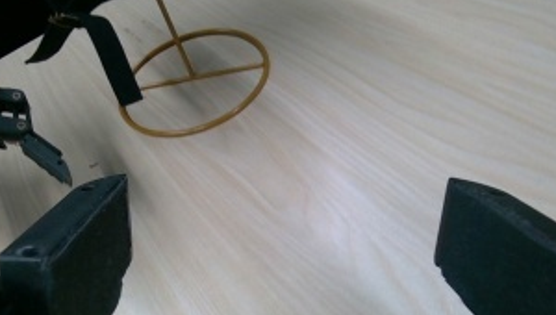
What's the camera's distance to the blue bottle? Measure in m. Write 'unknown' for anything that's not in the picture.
unknown
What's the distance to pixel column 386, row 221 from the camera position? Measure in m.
0.271 m
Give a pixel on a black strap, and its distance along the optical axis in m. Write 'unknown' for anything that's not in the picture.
column 106, row 56, 0.263 m
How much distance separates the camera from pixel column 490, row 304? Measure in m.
0.084 m
